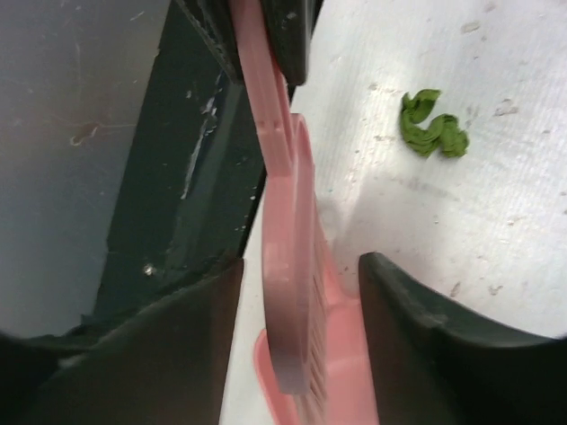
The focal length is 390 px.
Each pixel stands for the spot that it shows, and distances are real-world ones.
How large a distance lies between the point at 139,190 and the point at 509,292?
0.305m

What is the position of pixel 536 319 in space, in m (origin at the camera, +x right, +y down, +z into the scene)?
(0.160, 0.067, 0.234)

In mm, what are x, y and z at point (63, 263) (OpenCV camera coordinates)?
(-217, 51, 396)

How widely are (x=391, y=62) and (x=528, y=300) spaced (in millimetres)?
184

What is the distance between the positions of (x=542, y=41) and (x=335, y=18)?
0.140 m

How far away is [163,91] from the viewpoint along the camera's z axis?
1.140 ft

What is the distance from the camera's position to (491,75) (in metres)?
0.245

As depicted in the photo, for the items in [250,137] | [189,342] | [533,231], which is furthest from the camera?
[250,137]

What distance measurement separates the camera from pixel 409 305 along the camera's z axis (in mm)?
89

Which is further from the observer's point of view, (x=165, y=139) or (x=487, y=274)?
(x=165, y=139)

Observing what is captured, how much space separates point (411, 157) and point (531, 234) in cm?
9.0

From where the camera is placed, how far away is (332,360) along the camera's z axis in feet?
0.939

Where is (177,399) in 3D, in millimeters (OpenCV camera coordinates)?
(-20, 35, 75)

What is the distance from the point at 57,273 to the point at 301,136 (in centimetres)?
36.1

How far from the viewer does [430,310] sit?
0.087 m

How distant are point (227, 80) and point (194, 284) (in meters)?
0.252

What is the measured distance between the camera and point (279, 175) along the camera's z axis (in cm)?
12.4

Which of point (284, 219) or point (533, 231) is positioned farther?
point (533, 231)

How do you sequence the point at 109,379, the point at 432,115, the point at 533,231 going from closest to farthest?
the point at 109,379 → the point at 533,231 → the point at 432,115

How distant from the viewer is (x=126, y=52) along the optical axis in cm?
36.5

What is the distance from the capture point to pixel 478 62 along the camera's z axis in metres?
0.248

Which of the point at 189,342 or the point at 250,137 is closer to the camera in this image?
the point at 189,342

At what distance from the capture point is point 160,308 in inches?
3.58
